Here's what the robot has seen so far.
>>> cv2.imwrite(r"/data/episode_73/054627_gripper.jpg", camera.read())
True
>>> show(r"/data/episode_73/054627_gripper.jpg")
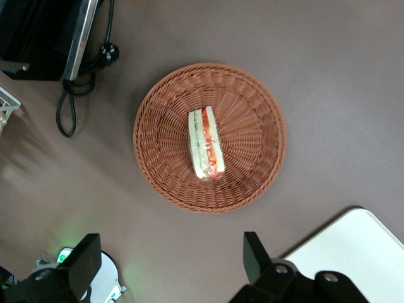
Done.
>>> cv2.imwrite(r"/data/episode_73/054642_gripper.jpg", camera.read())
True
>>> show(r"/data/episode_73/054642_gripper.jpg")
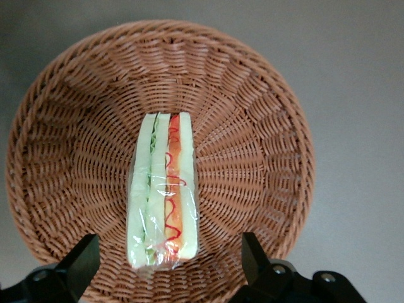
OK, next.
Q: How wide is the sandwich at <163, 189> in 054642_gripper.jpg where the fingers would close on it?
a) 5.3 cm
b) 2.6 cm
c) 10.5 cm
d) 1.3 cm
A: a)
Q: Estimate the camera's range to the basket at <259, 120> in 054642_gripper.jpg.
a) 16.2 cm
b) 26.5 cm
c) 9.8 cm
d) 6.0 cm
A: b)
